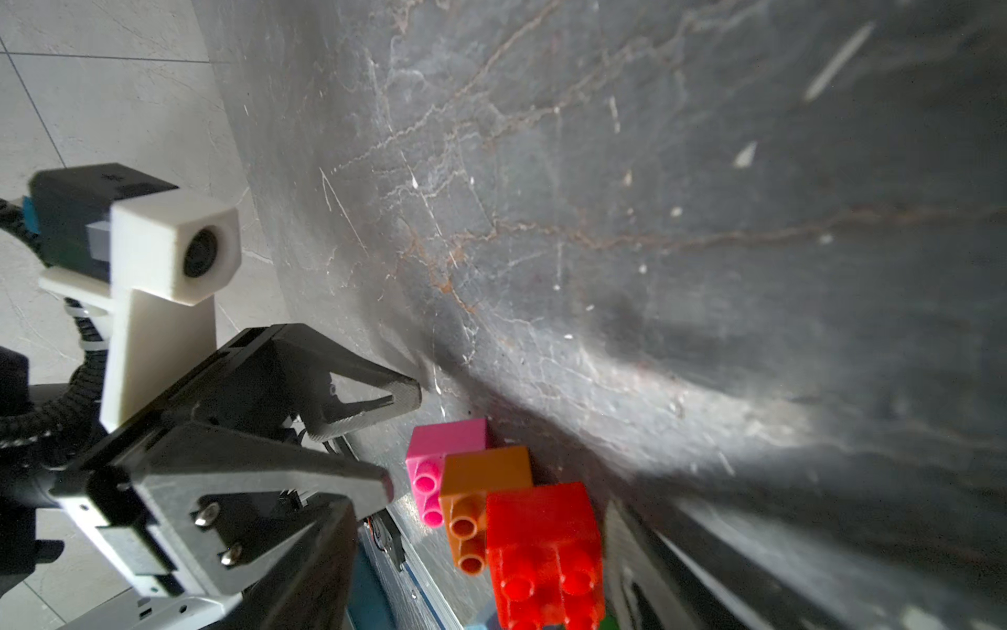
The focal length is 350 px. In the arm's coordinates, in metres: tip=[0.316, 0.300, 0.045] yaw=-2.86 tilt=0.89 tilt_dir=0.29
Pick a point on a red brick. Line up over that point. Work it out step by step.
Red brick: pixel (544, 544)
Where the gripper would land: (569, 452)
Offset right in the picture ≈ 0.011 m (as if seen from straight overhead; perspective puts the point's pixel left of the landing spot)
Offset up in the picture ≈ -0.009 m
Picture right, in the arm's axes = (cos(yaw), sin(yaw)) = (cos(-2.86), sin(-2.86)) = (-0.961, -0.278)
Picture up, in the arm's axes = (-sin(yaw), cos(yaw)) = (0.278, -0.961)
Move = offset right · picture right + offset up · picture up = 0.011 · (-0.961, -0.278) + (-0.009) · (0.278, -0.961) = (-0.013, 0.006) m
Goal = tip + move = (0.316, 0.300) + (-0.013, 0.006) = (0.303, 0.306) m
Length of the move = √((-0.013)² + 0.006²) = 0.014 m
Already lined up (within 0.02 m)? 0.014 < 0.02, so yes
